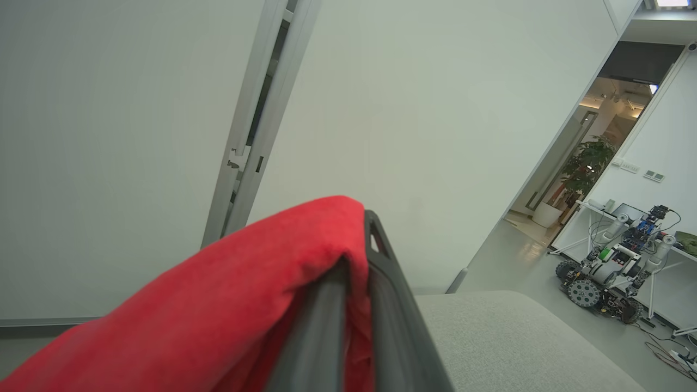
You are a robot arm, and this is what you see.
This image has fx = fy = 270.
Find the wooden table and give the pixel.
No wooden table visible
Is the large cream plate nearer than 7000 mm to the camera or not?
Not visible
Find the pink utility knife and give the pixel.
Pink utility knife not found
Find the lit doorway. Give the pixel, then the depth in mm.
(599, 125), 3467 mm
